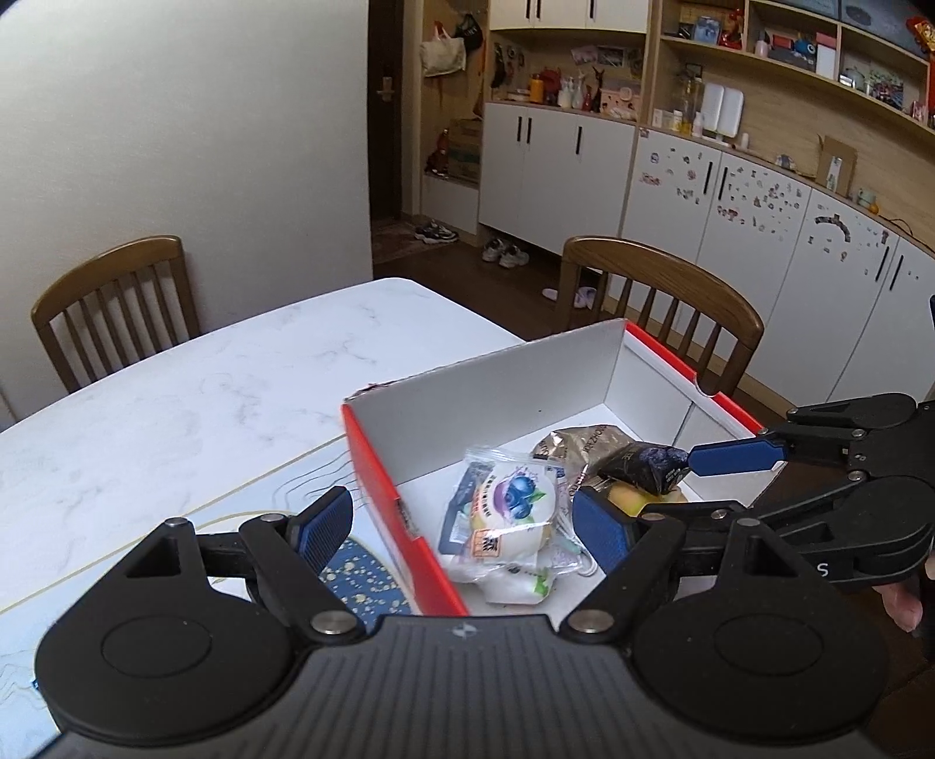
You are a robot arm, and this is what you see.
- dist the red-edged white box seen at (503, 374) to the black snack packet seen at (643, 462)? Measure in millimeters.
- Roughly 135 millimeters.
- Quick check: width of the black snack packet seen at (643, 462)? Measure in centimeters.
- That'd be about 3.5 centimeters.
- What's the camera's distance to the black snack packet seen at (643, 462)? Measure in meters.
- Roughly 0.301 meters from the viewpoint.
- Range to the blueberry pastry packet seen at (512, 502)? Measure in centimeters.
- Somewhere near 26.7 centimeters.
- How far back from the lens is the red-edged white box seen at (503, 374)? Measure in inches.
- 14.3 inches, roughly.
